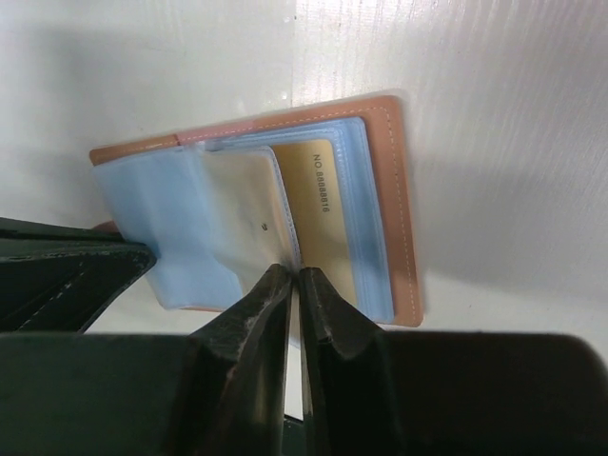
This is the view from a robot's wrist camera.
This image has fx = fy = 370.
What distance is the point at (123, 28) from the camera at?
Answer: 15.5 centimetres, roughly.
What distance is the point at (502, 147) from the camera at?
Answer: 13.1 centimetres, roughly.
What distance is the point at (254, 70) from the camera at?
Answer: 14.6 centimetres, roughly.
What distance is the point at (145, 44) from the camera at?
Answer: 15.6 centimetres, roughly.
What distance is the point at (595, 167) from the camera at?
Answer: 12.5 centimetres, roughly.
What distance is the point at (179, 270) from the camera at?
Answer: 20.6 centimetres, roughly.
